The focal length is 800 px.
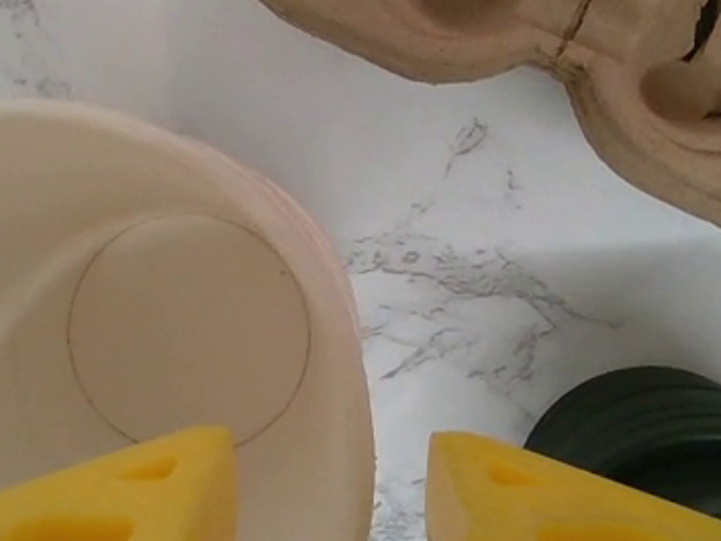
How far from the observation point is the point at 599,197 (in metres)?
0.266

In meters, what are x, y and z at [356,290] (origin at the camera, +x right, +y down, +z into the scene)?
(-0.002, 0.007, 0.270)

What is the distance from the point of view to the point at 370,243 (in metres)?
0.269

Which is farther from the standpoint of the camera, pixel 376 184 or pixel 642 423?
pixel 376 184

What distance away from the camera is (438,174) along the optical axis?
267mm

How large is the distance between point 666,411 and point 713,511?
3.9 centimetres

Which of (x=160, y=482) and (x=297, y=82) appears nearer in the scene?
(x=160, y=482)

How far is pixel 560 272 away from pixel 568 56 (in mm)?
88

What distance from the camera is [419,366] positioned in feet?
0.891

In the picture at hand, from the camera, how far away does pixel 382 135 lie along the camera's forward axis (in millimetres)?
267

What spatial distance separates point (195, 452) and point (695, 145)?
6.11 inches

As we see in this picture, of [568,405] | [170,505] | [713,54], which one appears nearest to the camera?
[170,505]

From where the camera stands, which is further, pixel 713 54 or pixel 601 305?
pixel 601 305

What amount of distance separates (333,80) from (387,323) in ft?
0.274

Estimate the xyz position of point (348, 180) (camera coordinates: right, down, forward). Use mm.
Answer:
(-4, -30, 268)

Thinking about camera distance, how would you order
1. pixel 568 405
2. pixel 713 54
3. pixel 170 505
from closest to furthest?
pixel 170 505
pixel 713 54
pixel 568 405

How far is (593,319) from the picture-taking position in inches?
10.58

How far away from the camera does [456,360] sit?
271 millimetres

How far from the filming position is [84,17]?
26.7 cm

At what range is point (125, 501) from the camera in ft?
0.241

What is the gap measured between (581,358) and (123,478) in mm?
215

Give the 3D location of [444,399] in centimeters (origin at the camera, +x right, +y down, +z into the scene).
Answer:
(2.8, 4.3, 27.2)

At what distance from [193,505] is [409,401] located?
0.659ft
